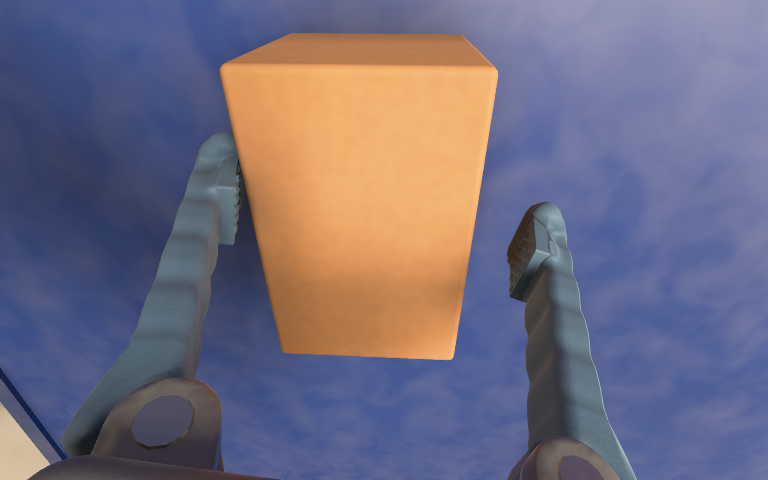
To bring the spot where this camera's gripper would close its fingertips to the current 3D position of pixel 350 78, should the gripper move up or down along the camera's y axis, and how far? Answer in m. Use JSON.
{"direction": "up", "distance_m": 0.032}

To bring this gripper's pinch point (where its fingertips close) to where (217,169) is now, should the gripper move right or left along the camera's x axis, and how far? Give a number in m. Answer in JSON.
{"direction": "left", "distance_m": 0.062}

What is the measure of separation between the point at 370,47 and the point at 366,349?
0.454 ft

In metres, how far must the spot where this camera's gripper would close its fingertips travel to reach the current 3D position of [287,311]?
0.071

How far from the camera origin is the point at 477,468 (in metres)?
0.433

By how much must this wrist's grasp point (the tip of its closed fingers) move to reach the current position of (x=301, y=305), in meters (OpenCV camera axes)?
(-0.039, 0.049, 0.003)

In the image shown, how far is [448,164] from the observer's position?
0.136 meters

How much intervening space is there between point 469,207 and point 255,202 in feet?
0.271

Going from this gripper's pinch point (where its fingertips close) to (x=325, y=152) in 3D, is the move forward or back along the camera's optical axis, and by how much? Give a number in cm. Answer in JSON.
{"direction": "back", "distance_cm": 4.0}

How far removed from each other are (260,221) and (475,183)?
85 mm

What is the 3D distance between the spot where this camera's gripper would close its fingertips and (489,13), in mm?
105

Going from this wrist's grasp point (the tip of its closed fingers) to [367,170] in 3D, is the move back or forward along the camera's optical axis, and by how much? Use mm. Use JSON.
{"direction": "back", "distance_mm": 37}

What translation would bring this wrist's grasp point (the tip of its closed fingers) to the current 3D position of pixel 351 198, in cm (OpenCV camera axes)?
(-1.3, 0.3, -3.0)

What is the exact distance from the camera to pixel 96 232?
0.273 meters

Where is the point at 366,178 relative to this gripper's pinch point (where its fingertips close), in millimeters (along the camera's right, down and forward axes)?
(-7, -4, -35)

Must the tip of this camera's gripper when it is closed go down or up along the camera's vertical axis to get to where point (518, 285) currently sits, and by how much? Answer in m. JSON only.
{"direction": "down", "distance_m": 0.037}

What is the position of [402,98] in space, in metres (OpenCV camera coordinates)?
(0.006, -0.046, 0.124)

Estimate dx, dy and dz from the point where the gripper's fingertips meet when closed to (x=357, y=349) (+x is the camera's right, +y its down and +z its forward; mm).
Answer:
(-14, 74, 18)

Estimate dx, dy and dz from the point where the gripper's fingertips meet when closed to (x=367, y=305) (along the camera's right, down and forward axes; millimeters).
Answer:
(-8, 49, 1)

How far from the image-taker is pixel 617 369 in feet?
1.073
